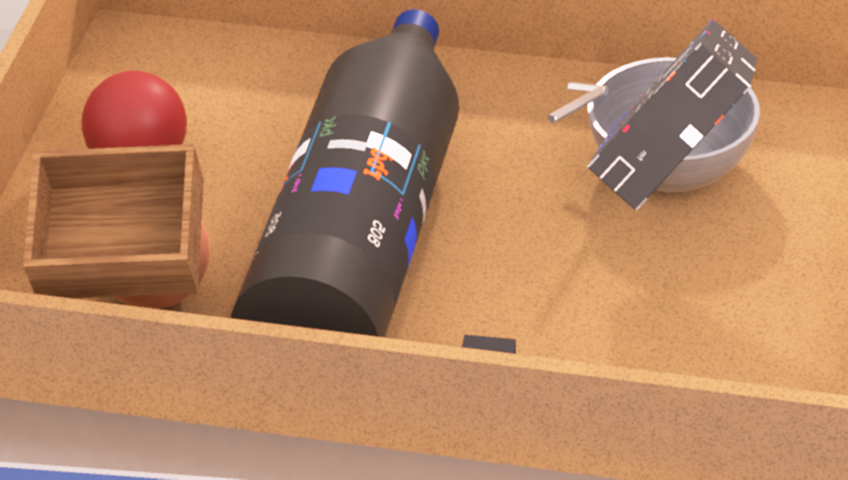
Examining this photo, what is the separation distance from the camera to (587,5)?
1.918m

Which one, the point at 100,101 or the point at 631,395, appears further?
the point at 100,101

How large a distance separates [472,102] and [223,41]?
18.3 cm

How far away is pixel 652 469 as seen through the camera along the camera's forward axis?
1630 mm

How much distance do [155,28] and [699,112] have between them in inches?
20.18

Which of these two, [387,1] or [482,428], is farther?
[387,1]

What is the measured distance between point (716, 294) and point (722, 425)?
0.573 feet

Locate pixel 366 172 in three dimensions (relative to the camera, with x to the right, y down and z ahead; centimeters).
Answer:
(-3.4, -4.0, 171.8)

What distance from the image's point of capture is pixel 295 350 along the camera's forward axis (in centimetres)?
162.9

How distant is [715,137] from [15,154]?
448 millimetres

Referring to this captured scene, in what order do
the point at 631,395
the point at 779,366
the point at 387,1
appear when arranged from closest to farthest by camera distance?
the point at 631,395
the point at 779,366
the point at 387,1

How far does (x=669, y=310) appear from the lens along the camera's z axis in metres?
1.747

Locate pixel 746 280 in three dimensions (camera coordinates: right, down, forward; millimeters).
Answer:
(196, 25, 1768)

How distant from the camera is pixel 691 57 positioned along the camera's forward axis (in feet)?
5.250

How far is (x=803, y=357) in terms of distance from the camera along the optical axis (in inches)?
67.41

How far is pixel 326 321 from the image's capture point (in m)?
1.657

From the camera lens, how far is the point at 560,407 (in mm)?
1615
